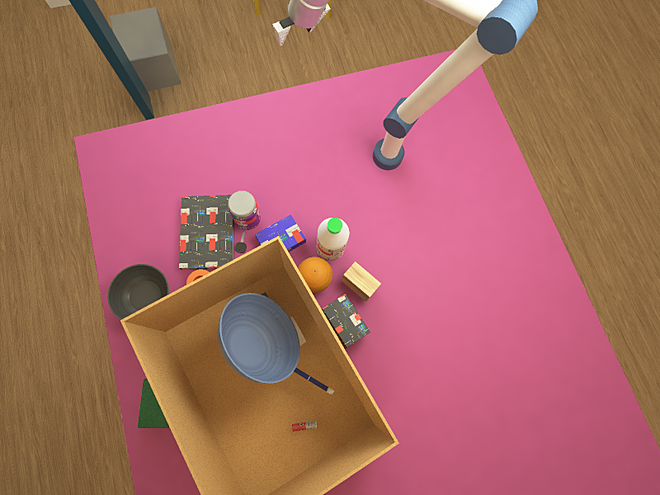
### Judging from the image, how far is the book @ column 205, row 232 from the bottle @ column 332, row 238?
Roughly 12.1 in

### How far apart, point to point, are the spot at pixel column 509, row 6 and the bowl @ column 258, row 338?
Roughly 26.8 in

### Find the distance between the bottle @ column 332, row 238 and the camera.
Roughly 33.9 in

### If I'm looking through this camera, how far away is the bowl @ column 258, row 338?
Roughly 33.0 in

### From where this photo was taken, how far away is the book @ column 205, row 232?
Roughly 38.2 in

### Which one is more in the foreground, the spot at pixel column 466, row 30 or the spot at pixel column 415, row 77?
The spot at pixel column 415, row 77

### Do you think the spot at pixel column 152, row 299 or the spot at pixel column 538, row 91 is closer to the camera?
The spot at pixel column 152, row 299

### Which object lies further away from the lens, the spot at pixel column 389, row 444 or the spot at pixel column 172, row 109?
The spot at pixel column 172, row 109

